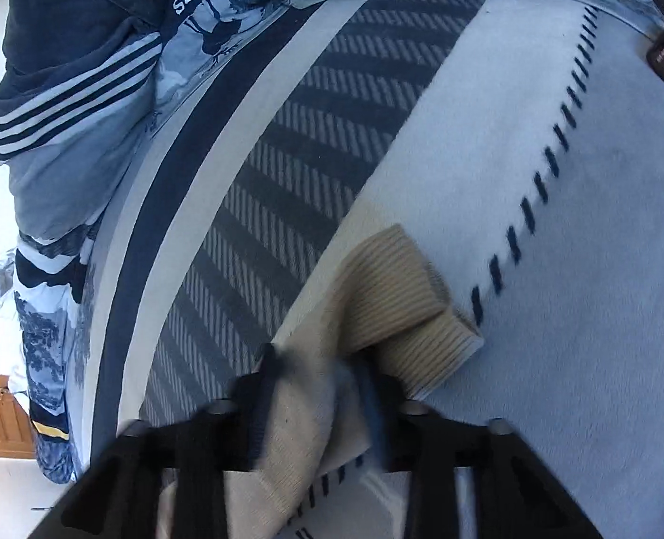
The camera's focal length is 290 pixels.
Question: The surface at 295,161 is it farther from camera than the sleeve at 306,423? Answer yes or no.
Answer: Yes

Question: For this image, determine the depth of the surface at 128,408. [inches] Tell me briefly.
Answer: The surface at 128,408 has a depth from the camera of 8.4 inches.

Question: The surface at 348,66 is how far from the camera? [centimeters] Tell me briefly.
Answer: From the viewpoint of this photo, the surface at 348,66 is 13.6 centimeters away.

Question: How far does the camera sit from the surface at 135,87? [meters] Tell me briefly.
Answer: The surface at 135,87 has a depth from the camera of 0.271 meters.

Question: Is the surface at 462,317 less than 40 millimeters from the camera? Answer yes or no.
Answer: No

